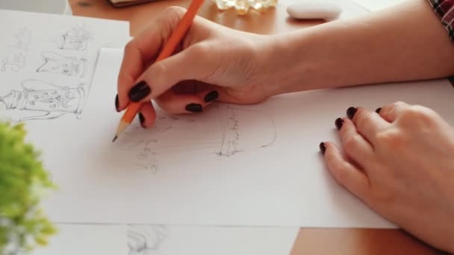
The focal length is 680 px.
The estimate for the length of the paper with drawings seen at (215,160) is 31 centimetres.
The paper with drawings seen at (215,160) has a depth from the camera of 53 centimetres.
